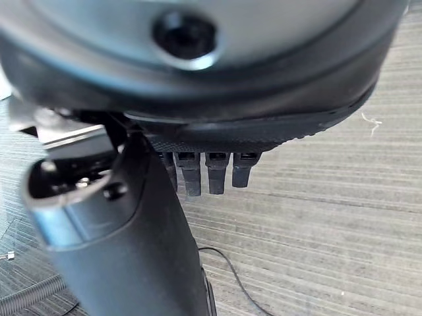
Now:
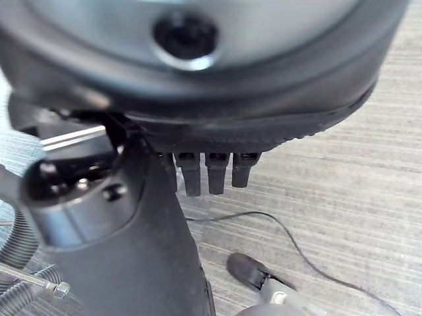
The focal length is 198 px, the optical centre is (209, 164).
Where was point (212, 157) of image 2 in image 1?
on the gripper
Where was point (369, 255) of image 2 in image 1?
[310, 292]
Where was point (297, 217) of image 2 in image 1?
[245, 252]
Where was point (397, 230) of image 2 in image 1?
[337, 266]
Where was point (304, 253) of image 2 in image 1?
[248, 290]
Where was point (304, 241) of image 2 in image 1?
[250, 277]
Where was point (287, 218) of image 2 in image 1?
[235, 253]
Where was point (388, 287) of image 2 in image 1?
out of view
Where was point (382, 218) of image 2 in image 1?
[323, 253]
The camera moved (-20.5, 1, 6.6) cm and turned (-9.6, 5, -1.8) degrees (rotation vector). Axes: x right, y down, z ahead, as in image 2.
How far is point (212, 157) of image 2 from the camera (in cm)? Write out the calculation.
Same point in image 1: it moves with the camera, so can't triangulate
Depth ≈ 12.8 cm
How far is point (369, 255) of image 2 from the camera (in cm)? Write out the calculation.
Same point in image 1: (310, 292)
Lens distortion: small
Without the rotation = (310, 292) rotated by (9.6, -5, 1.8) degrees = (279, 248)
Disparity in x = 279 − 369 = -90 px
Pixels from centre = 279 − 209 = 70 px
Depth = (focal length × move right − pixels from centre × move ahead) / disparity = (198 × (-20.5) − 70 × 6.6) / (-90) = (-4059 − 462) / (-90) = -4521 / (-90) = 50.2 cm
